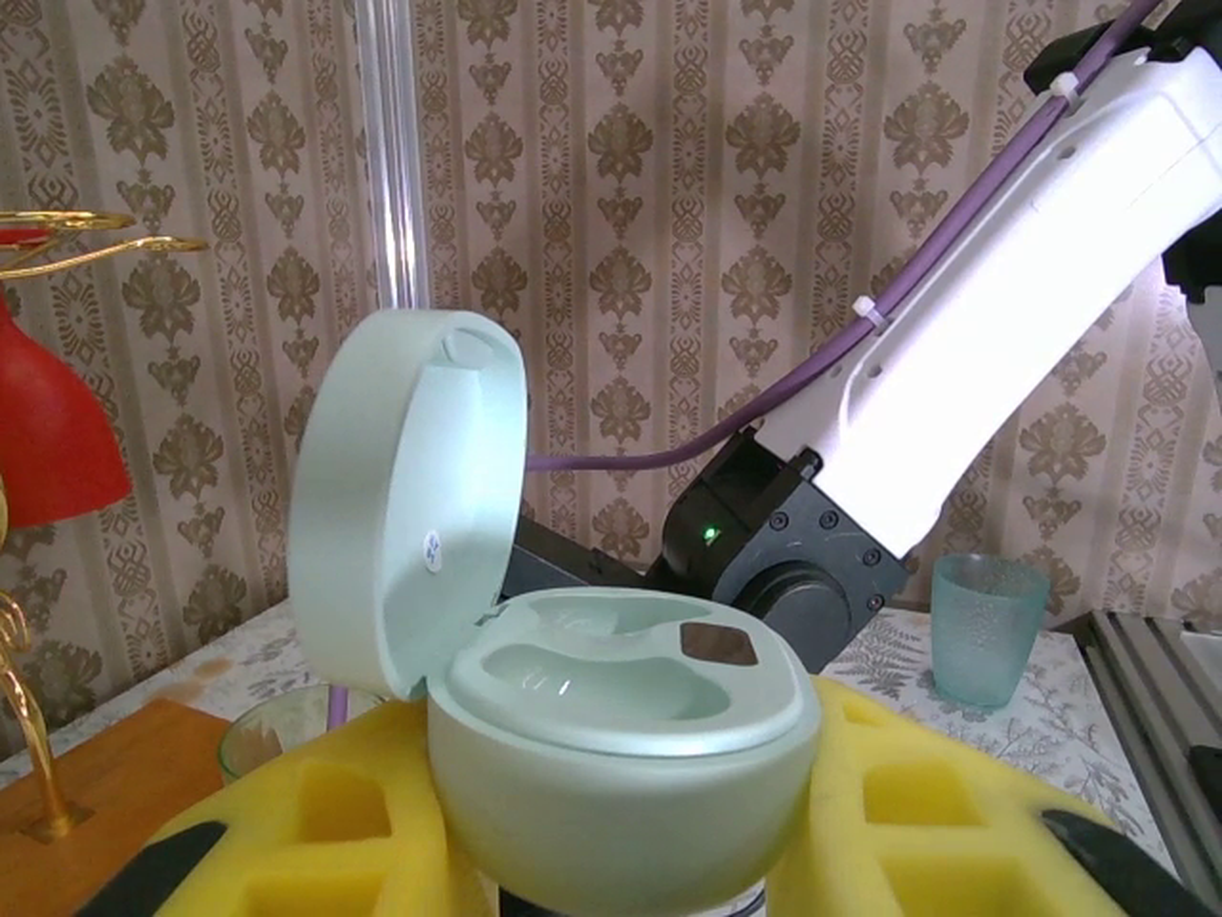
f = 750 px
(1) Adding atmospheric haze in post, where far objects fade toward gray, which of the lid or the teal cup would fade more toward gray?
Solution: the teal cup
(2) If the image were rotated 90 degrees clockwise, would the teal cup be above or below the lid?
Solution: below
(3) Measuring horizontal pixel position from the image's left edge, is the lid nearer to that edge than the teal cup?
Solution: yes
(4) To make the teal cup as far from the camera as the lid, which way would the teal cup need to move, away from the camera or toward the camera?
Solution: toward the camera
